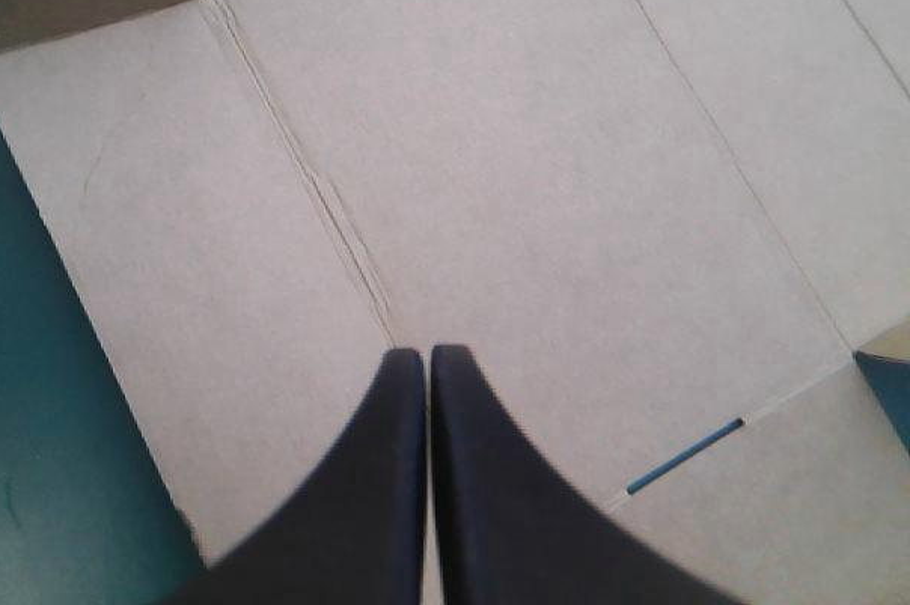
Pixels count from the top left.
> Which way and how far, horizontally and vertically, to line the fingers up with the teal-green cover near (61, 515)?
(1) 14 cm to the left / 14 cm up
(2) 14 cm to the right / 14 cm down
(3) 14 cm to the right / 14 cm up
(4) 14 cm to the left / 14 cm down
4
> Distance the end effector must still advance to come level with the teal-green cover near (61, 515)?
(1) 13 cm
(2) 27 cm
1
